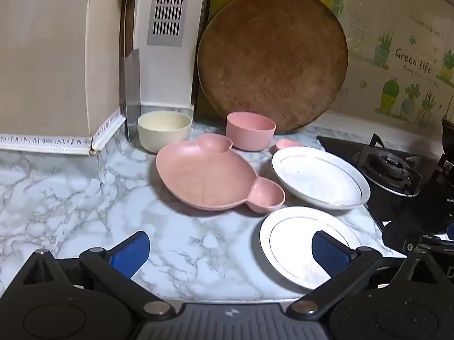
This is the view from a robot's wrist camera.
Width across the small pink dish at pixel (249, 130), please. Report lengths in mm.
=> Around 107 mm, I'd say.
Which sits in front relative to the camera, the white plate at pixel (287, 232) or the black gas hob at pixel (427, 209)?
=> The white plate is closest.
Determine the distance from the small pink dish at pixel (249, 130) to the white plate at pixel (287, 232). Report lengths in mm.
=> That's roughly 252 mm.
